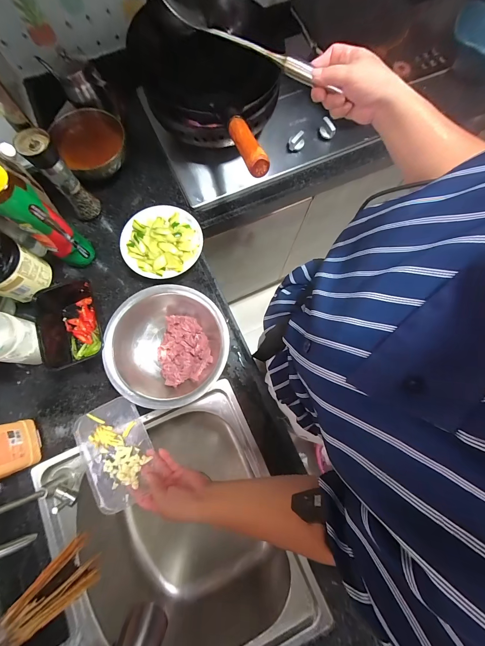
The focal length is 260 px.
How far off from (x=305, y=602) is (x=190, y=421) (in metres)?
0.413

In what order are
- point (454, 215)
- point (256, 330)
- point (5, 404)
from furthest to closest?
point (256, 330) > point (5, 404) > point (454, 215)

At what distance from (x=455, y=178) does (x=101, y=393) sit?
0.618 m

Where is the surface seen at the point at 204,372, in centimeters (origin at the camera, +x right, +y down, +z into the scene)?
(-7.5, 9.8, 51.4)

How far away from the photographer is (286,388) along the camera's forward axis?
1.293ft

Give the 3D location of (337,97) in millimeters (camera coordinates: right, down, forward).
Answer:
(141, -336, 385)

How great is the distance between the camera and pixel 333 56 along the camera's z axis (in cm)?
36.8

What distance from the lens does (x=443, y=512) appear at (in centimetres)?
14.2

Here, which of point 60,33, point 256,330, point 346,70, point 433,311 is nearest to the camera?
point 433,311

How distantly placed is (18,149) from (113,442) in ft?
1.771

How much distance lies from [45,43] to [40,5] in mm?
64

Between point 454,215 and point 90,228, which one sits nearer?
point 454,215

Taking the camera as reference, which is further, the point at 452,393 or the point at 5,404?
the point at 5,404

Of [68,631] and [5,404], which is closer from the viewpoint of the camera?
[68,631]

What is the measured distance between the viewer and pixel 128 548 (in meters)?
0.622

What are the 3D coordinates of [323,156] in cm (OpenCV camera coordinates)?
(20.9, -42.8, 66.5)

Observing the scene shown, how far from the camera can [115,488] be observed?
0.441m

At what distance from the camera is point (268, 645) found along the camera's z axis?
0.442 metres

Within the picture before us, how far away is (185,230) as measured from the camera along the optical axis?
23.41 inches

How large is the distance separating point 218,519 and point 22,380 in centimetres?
46.6

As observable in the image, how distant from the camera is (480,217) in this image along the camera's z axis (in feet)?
0.606

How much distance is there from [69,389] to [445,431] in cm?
60.4

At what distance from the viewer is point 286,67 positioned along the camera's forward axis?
39.5 centimetres
